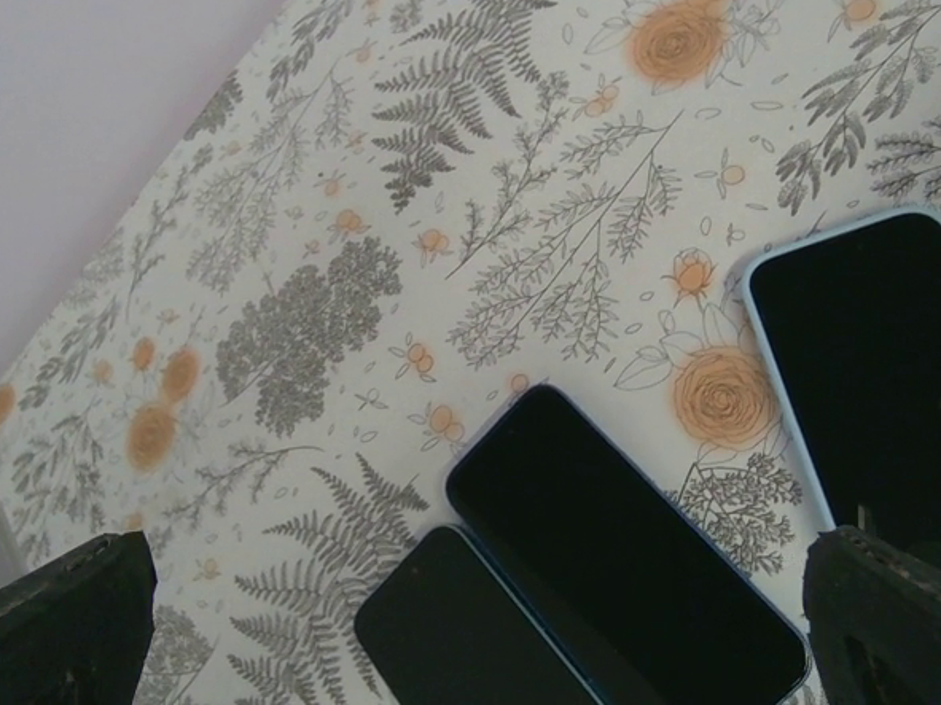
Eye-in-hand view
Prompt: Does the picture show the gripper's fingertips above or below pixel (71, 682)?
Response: Above.

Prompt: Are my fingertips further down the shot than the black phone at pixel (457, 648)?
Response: No.

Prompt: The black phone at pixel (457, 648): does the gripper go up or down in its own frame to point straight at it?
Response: Down.

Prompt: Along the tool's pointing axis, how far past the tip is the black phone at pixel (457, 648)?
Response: 13.2cm.

